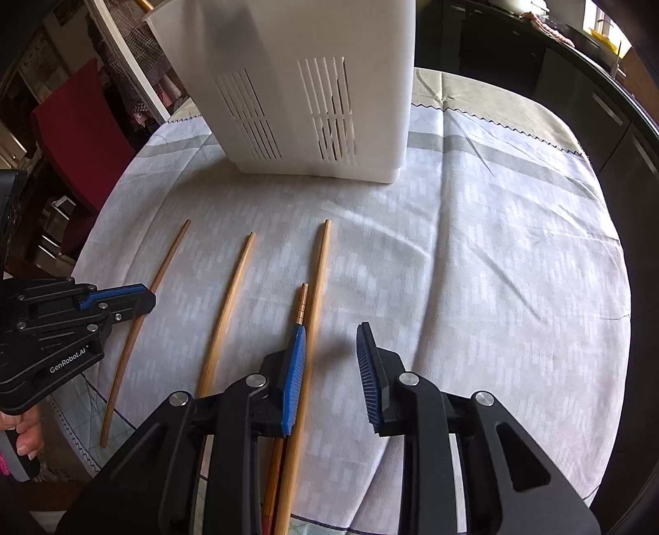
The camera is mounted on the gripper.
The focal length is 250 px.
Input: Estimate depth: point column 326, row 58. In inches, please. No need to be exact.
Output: 3 in
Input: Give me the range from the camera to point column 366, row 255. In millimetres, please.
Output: 148 mm
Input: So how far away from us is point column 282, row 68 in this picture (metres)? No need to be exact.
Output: 0.09 m
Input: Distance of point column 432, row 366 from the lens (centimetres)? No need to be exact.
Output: 12 cm
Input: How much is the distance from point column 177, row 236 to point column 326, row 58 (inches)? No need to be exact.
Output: 7 in
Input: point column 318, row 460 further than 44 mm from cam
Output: yes
